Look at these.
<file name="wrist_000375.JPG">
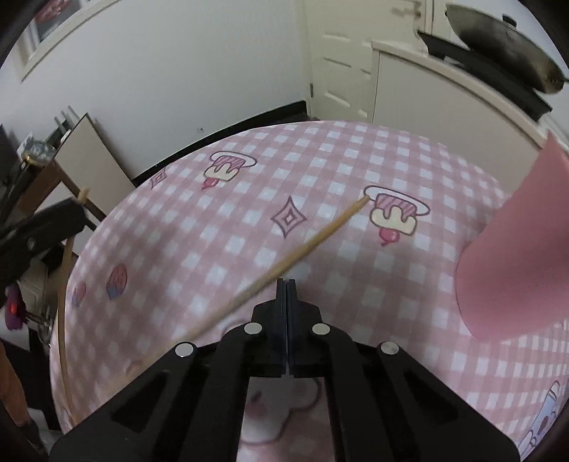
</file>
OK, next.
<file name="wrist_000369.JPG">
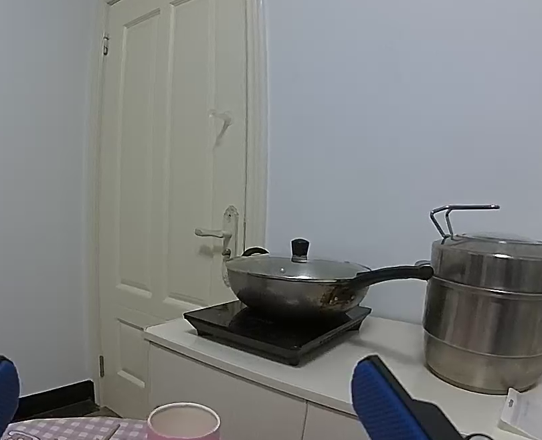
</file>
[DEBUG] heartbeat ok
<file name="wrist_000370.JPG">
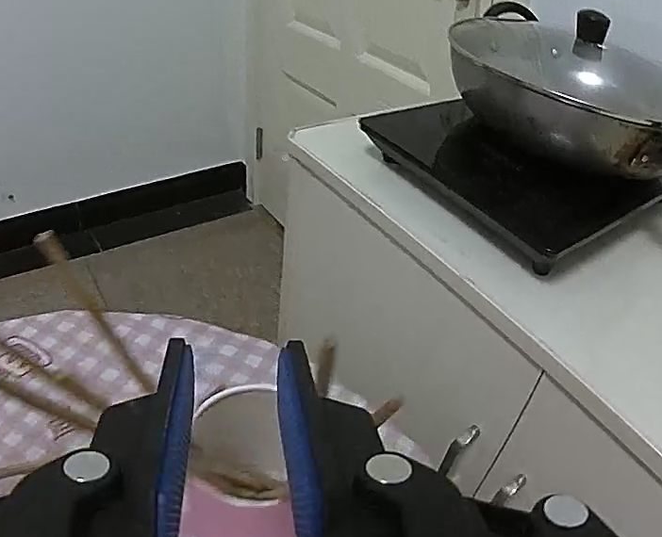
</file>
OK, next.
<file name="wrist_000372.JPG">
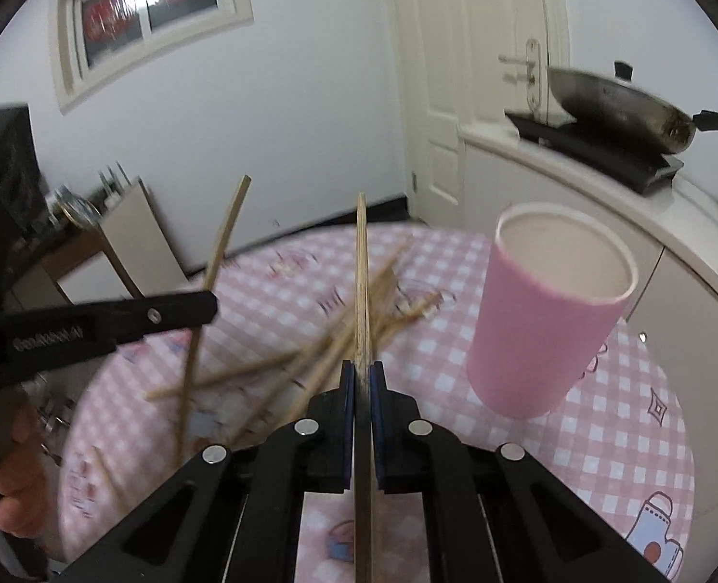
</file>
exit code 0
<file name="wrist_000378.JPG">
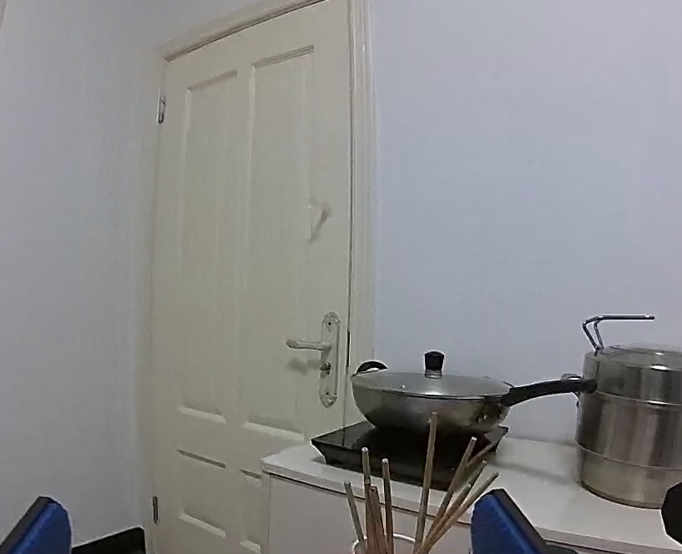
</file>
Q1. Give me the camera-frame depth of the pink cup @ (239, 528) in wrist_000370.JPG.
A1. 288 mm

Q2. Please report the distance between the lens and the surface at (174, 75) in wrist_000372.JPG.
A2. 883 mm

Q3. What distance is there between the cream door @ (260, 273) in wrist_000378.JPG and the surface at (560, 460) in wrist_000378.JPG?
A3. 999 mm

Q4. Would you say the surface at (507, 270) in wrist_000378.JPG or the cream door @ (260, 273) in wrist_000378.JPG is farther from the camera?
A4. the cream door @ (260, 273) in wrist_000378.JPG

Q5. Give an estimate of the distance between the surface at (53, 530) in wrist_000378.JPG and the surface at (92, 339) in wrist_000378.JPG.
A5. 1812 mm

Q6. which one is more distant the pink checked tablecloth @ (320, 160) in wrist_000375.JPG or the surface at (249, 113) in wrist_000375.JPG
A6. the surface at (249, 113) in wrist_000375.JPG

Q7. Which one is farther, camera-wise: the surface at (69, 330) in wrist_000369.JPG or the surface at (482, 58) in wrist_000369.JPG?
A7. the surface at (69, 330) in wrist_000369.JPG

